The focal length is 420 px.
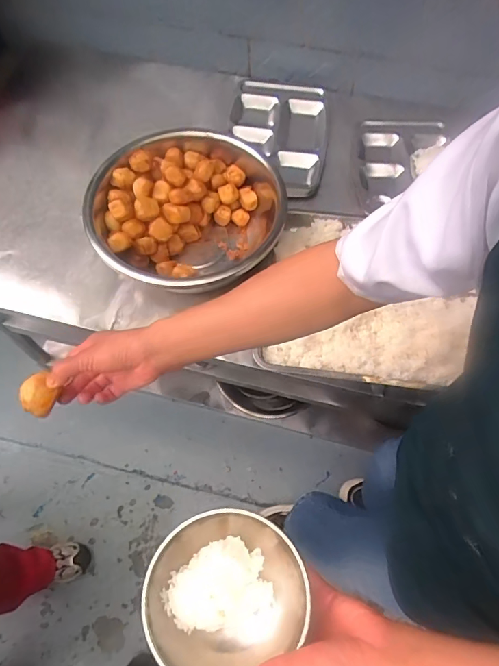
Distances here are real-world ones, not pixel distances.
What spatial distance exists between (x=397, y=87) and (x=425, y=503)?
997mm

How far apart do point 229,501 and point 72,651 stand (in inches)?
22.26

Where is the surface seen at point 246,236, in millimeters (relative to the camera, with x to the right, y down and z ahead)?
(-5, -216, 940)

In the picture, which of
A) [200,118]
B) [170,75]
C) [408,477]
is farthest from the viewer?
[200,118]

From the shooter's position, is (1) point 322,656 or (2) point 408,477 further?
(2) point 408,477

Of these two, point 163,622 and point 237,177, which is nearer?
point 163,622

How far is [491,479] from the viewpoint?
0.939 ft

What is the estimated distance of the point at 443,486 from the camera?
1.556 ft

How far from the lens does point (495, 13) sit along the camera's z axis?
0.899 meters

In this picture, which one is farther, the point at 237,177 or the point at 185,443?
the point at 185,443

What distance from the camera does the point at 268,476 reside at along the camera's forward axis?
1.346 meters

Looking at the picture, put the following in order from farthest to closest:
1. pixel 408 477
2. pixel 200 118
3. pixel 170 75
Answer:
pixel 200 118 > pixel 170 75 > pixel 408 477

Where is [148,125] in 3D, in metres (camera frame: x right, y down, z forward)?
(-0.291, -0.602, 1.243)

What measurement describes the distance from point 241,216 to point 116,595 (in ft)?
3.672

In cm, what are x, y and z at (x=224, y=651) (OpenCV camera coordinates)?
(-2.2, 28.8, 38.0)

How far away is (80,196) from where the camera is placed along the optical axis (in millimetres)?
1016

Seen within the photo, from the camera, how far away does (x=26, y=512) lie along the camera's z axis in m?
1.343

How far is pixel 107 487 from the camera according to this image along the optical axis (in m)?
1.353

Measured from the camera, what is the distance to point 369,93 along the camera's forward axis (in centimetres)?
108.6

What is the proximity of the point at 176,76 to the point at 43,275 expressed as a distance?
0.697 meters

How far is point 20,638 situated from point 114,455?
542 millimetres

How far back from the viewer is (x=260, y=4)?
985mm

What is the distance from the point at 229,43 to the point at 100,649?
1.661m
